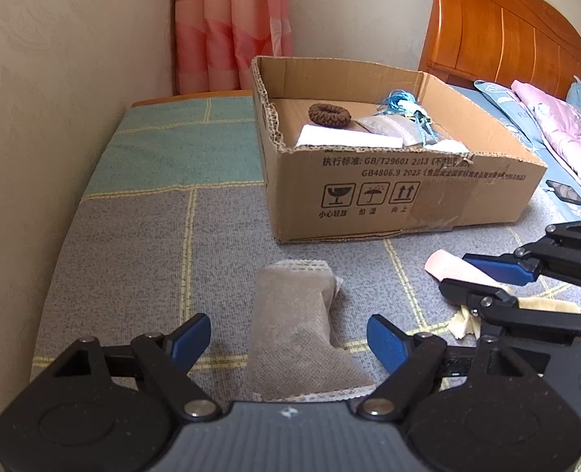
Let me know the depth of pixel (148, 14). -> 0.406 m
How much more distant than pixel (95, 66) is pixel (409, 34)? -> 0.761 m
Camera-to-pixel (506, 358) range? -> 0.069 m
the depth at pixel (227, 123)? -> 0.331 m
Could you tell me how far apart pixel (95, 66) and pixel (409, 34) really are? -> 1.249 m
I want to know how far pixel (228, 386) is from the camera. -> 0.142 m
